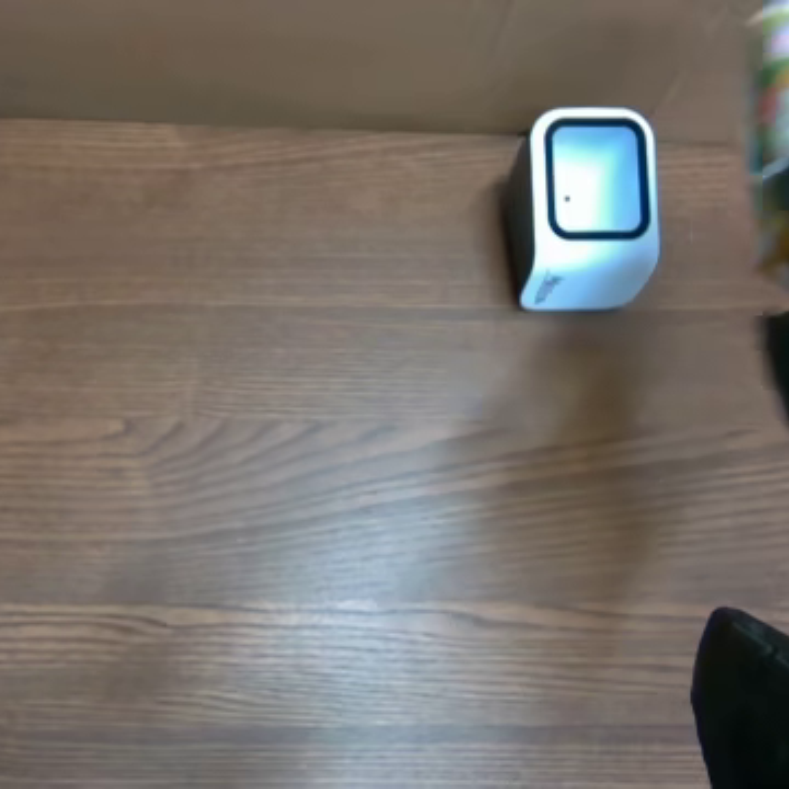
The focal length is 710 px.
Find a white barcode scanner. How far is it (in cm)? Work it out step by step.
Position in the image: (581, 189)
Edge pixels: (581, 108), (581, 310)
Size in pixels = 310 − 108 = 202 px
Real size ≈ 14.0 cm
Depth = focal length × real size / size in pixels = 710 × 14.0 / 202 = 49.2 cm
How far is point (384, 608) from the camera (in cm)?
45.3
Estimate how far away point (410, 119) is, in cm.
58.4
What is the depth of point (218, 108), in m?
0.577
